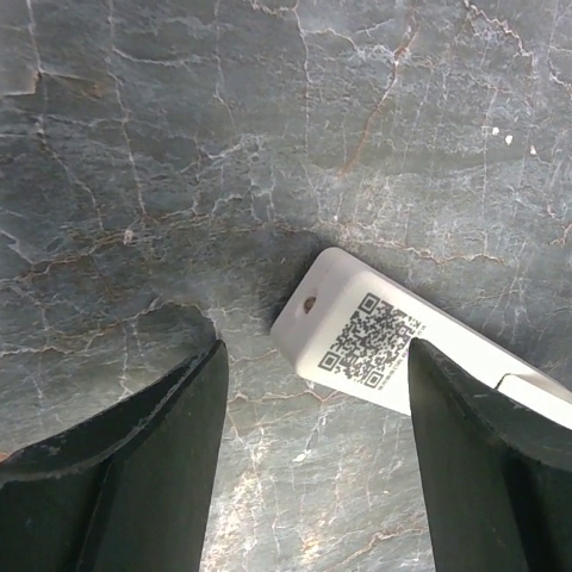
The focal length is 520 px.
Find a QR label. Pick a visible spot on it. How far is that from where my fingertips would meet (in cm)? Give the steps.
Where the fingertips would meet: at (315, 352), depth ≈ 14.9 cm
QR label: at (365, 354), depth ≈ 15.4 cm
Forward = object depth − fingertip depth = 15.4 − 14.9 = 0.5 cm
Right of the fingertips ≈ 1.5 cm
Down from the fingertips ≈ 0.1 cm
Distance = √(forward² + right² + down²) = √(0.5² + 1.5² + 0.1²) = 1.6 cm
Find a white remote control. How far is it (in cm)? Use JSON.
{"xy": [350, 318], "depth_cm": 14.7}
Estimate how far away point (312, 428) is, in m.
0.18
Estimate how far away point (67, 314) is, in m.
0.13
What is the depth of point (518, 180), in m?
0.18
